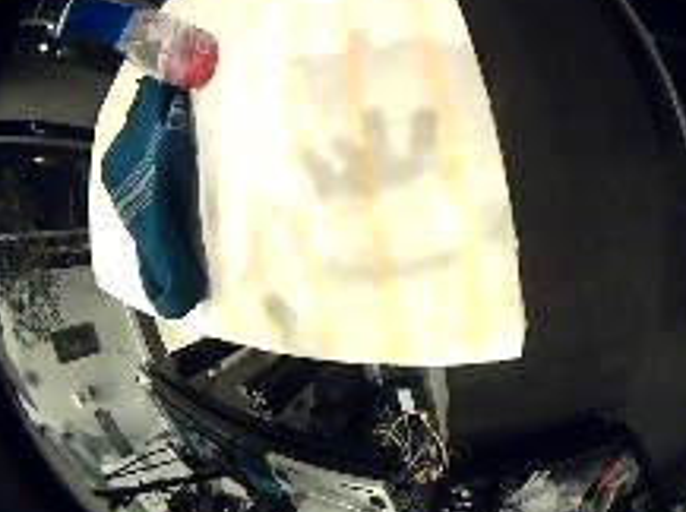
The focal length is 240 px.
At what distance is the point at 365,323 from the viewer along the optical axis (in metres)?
0.19

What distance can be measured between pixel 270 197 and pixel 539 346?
93.8 centimetres

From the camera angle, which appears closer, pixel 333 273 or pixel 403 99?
pixel 403 99

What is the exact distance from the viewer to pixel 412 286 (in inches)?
6.59

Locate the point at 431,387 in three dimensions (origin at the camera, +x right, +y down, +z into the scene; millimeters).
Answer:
(185, 312, 495)

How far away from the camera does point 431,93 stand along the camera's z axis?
0.14 metres

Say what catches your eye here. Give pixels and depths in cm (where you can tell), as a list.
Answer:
- spray bottle (140, 36)
- teal cloth (153, 188)
- pale table (422, 267): 16.1 cm

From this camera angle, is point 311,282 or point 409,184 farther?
point 311,282

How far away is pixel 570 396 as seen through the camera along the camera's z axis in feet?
1.96

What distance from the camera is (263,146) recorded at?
21.4cm

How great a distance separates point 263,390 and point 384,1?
429mm

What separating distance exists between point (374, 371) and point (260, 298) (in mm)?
411

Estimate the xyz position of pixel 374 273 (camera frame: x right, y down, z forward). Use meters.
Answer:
(0.023, 0.013, 0.180)

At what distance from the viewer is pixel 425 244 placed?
158 mm

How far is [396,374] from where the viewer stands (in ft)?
1.72

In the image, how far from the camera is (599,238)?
48.7cm

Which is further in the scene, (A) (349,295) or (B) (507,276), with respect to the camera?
(A) (349,295)

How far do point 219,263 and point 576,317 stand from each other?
100.0 cm
